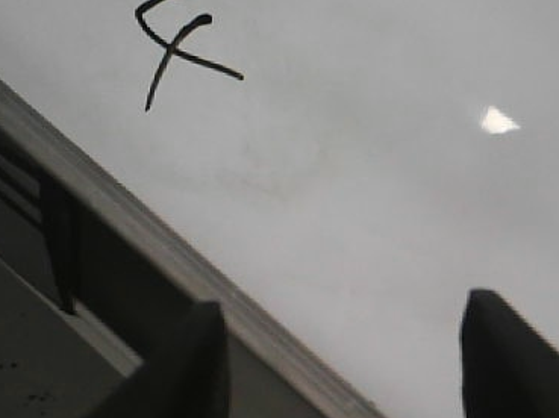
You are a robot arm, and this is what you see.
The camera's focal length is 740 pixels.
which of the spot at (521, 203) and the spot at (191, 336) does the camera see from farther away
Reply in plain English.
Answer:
Depth comparison of the spot at (521, 203) and the spot at (191, 336): the farther is the spot at (521, 203).
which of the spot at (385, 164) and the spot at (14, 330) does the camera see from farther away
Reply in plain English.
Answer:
Depth comparison of the spot at (385, 164) and the spot at (14, 330): the farther is the spot at (14, 330).
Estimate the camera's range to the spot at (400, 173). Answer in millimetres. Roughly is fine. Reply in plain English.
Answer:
Measured from the camera, the spot at (400, 173) is 319 mm away.
